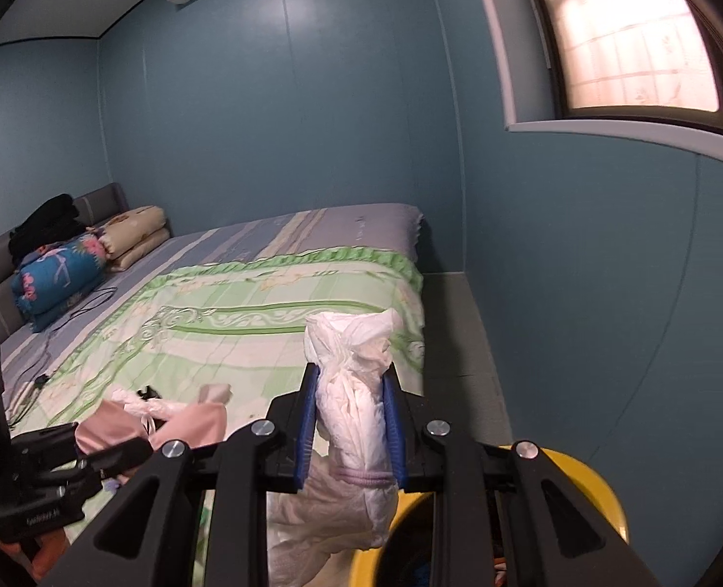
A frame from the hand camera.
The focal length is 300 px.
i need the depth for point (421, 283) 90 centimeters
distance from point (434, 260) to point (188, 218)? 175 centimeters
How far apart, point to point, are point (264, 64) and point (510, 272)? 171 centimeters
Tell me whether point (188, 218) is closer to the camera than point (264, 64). No
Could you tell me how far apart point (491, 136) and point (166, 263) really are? 161 centimeters
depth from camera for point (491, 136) 87 centimeters
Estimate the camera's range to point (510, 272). 87 centimeters
